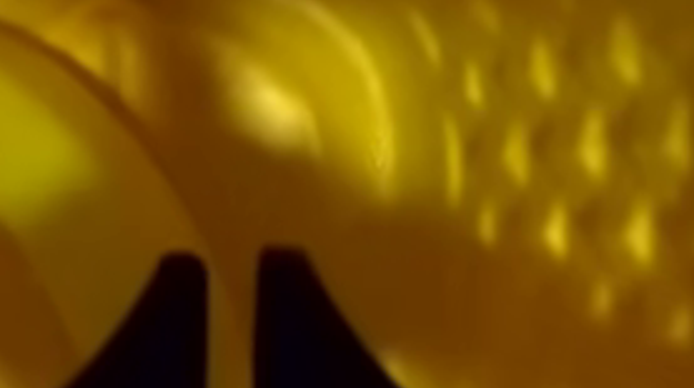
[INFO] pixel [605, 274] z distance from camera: 7 in
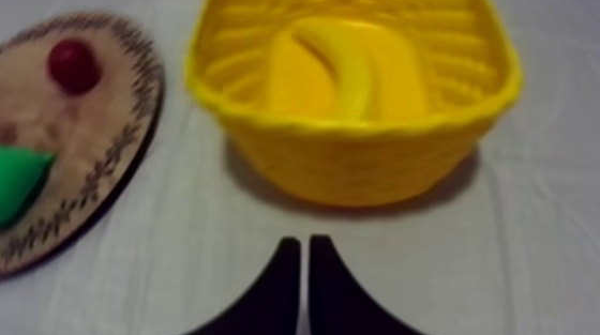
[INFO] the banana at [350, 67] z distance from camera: 12 in
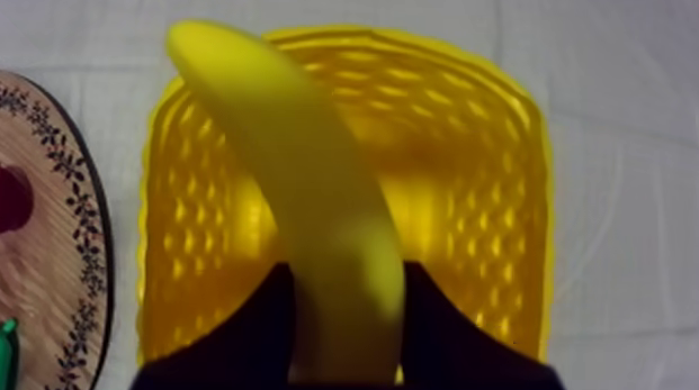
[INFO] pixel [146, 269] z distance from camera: 6 in
